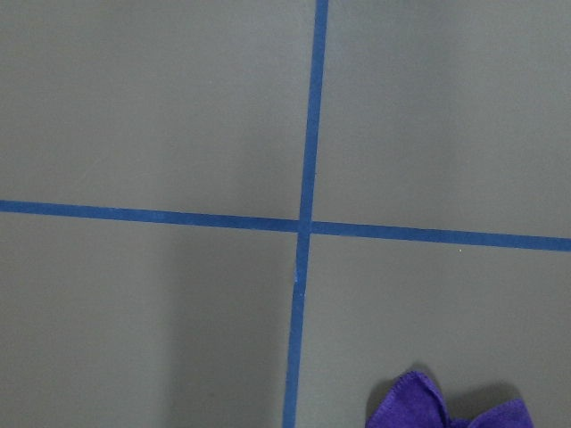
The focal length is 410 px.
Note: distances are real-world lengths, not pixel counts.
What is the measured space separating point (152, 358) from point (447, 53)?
1.118ft

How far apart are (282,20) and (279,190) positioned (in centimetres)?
14.0

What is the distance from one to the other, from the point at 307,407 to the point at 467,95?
0.902 ft

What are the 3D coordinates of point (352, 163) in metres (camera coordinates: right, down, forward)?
(0.053, -0.039, 0.329)

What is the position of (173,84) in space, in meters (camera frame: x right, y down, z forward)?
(-0.094, -0.107, 0.344)

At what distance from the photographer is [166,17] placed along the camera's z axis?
347mm

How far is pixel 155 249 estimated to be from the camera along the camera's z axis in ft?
1.111

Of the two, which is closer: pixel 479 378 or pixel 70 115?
pixel 479 378

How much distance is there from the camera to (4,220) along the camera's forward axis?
0.350m

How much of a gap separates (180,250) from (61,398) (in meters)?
0.158

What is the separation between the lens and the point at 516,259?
31.6cm

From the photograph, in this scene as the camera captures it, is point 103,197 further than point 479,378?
Yes

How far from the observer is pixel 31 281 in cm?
34.6

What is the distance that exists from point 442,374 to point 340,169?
0.580 feet

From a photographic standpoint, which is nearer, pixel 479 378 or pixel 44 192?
pixel 479 378

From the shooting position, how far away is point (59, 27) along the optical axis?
1.161 feet

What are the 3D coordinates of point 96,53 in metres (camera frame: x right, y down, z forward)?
(-0.161, -0.136, 0.350)

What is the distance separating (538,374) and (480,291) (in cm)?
7.6

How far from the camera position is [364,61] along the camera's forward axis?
332 millimetres

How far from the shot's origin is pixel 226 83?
0.340 metres

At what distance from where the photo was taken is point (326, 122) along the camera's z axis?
1.090 ft
